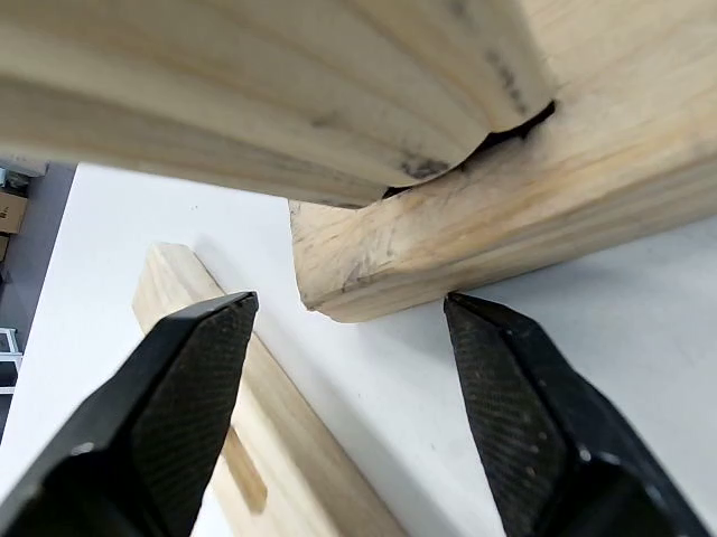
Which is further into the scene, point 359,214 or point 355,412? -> point 355,412
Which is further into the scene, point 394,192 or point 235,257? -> point 235,257
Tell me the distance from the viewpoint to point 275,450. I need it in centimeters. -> 10.4
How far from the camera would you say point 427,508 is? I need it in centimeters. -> 9.5
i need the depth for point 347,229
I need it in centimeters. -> 9.0
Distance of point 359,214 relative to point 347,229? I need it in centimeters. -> 0.5
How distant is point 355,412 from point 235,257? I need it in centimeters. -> 9.6
